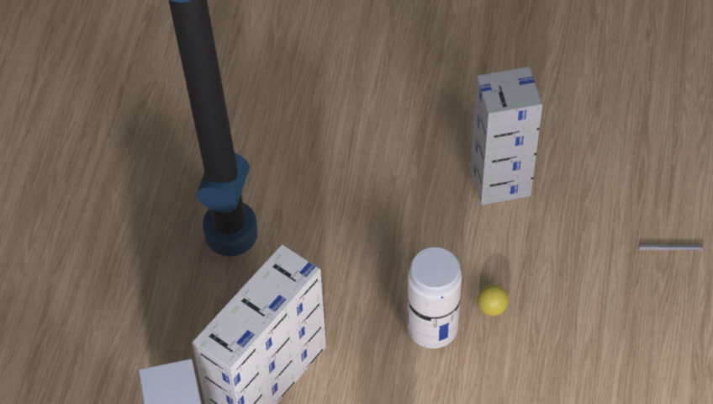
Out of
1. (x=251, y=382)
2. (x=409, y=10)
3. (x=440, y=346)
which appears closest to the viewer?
(x=251, y=382)

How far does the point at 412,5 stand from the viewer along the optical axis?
2.41 metres

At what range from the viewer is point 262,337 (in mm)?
1906

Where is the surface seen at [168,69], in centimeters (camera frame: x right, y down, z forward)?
(-26.5, -18.7, 235.2)

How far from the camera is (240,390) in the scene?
76.23 inches

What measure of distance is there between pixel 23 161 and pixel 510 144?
0.67 metres

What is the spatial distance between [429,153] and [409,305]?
0.29 meters

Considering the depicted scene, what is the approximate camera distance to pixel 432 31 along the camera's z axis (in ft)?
7.81

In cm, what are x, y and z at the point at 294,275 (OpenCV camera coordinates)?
(-7.2, 8.6, 193.9)

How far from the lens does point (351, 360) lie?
2095mm

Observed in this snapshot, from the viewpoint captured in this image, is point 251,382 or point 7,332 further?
point 7,332

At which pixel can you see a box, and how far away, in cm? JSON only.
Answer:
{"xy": [505, 135], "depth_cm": 209.2}

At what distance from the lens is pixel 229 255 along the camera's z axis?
85.64 inches

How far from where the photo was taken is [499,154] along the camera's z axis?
2125mm

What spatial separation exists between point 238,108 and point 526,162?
0.42m

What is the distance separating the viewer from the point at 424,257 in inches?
78.73

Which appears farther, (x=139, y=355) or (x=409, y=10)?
(x=409, y=10)

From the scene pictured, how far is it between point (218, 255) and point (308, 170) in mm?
176
